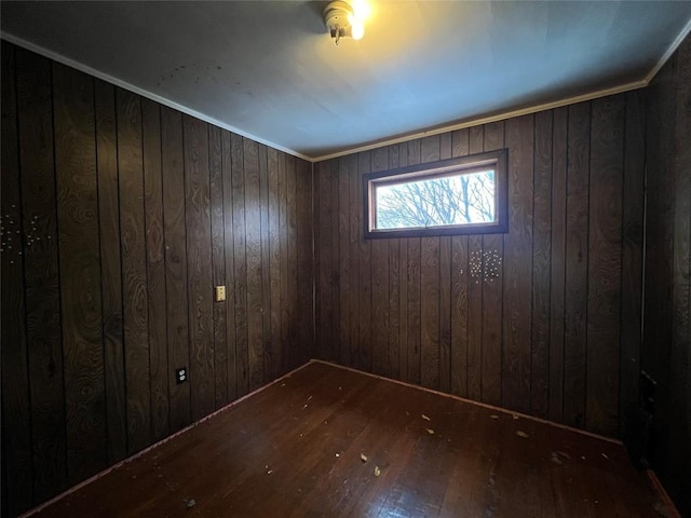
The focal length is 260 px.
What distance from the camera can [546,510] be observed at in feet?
4.01

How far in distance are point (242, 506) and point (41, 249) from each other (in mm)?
1573

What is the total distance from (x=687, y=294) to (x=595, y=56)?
1.23 meters

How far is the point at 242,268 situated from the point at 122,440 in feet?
4.18

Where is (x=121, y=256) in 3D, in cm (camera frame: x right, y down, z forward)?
(-131, -2, 154)

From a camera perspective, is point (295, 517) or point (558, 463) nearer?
point (295, 517)

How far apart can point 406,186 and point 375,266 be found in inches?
31.3

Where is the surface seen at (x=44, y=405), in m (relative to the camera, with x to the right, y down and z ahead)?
(-1.47, 0.71, 1.28)

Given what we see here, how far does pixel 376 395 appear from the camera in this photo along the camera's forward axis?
7.35 ft

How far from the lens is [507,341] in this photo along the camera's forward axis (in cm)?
196

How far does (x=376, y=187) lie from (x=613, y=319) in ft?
6.52

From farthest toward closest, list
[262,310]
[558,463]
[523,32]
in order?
[262,310], [558,463], [523,32]

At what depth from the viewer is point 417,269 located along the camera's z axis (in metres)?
2.30

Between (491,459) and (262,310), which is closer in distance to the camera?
(491,459)

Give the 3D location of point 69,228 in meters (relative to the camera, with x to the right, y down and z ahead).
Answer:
(-1.42, -0.16, 1.35)

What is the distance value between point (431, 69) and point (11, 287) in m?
2.32

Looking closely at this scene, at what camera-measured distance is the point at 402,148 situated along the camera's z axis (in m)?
2.36

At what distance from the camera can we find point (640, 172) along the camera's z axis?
5.16 ft

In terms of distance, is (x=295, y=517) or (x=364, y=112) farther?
(x=364, y=112)

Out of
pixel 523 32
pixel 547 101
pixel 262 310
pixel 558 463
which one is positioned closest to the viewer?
pixel 523 32

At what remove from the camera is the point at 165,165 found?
1731 millimetres

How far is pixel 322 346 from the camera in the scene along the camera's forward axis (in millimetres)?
2904

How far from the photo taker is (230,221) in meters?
2.12
